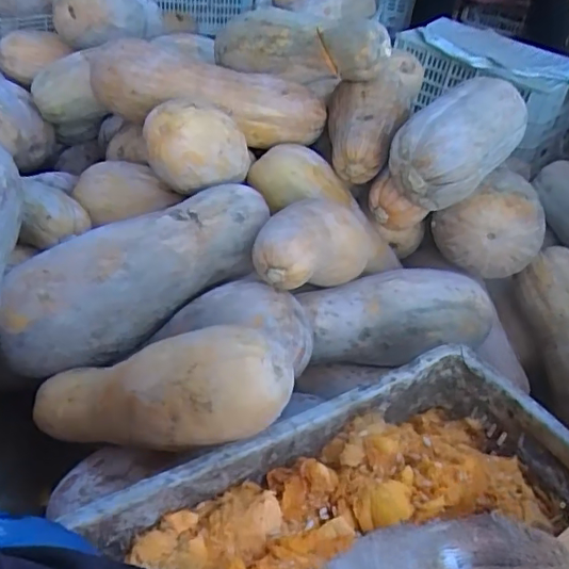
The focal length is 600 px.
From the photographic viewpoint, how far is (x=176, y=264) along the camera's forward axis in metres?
0.808

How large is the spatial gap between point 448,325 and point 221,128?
1.498 ft

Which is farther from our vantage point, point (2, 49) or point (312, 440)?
point (2, 49)

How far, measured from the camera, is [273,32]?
3.429 ft

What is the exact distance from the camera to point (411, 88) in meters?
1.376

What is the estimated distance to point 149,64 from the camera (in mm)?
1039

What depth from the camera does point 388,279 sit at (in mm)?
919

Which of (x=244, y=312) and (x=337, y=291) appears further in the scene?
(x=337, y=291)

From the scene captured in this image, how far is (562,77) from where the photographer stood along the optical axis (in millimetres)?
1765

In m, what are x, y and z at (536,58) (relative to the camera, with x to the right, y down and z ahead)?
(0.771, -0.693, 1.833)

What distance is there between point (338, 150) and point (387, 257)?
8.02 inches

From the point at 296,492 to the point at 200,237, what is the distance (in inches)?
14.67

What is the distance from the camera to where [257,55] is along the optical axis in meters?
1.087

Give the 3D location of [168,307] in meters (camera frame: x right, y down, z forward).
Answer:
(-0.155, 0.031, 0.803)

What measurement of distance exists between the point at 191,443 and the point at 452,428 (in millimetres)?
346

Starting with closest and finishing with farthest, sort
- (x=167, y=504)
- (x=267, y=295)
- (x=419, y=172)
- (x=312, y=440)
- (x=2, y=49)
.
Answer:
(x=167, y=504), (x=312, y=440), (x=267, y=295), (x=419, y=172), (x=2, y=49)

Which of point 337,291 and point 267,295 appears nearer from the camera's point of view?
point 267,295

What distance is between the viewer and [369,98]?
1045 millimetres

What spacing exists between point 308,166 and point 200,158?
0.218 metres

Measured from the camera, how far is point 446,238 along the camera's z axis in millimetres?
1011

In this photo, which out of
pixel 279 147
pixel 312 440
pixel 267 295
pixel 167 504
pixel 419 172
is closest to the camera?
pixel 167 504

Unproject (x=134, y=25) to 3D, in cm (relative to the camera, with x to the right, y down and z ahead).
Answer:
(-34.5, -59.8, 138.2)

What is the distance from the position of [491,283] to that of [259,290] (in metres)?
0.562
